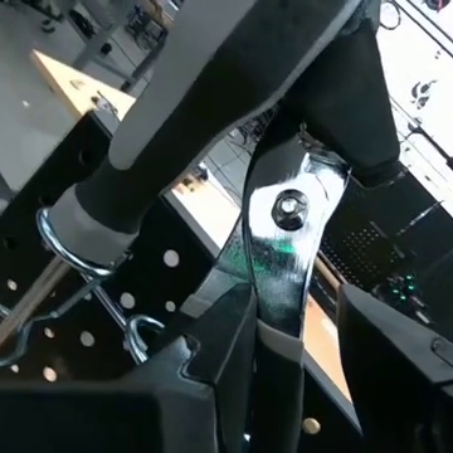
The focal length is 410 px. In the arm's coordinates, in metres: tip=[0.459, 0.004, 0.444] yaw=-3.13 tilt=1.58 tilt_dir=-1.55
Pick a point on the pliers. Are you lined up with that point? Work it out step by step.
Pliers: pixel (279, 252)
Spot straight below the gripper: (289, 304)
Offset right in the image ≈ -0.009 m
Offset up in the image ≈ 0.010 m
Image right, in the arm's axes = (cos(yaw), sin(yaw)) = (cos(-3.13), sin(-3.13)) = (-1.000, -0.012)
Image up, in the arm's axes = (-sin(yaw), cos(yaw)) = (0.012, -1.000)
Move = offset right · image right + offset up · image up = -0.009 · (-1.000, -0.012) + 0.010 · (0.012, -1.000) = (0.009, -0.010) m
New position = tip + move = (0.459, 0.004) + (0.009, -0.010) = (0.468, -0.006) m
Distance to move = √(0.009² + (-0.010)²) = 0.013 m
Lined up (within 0.02 m)? 0.013 < 0.02, so yes
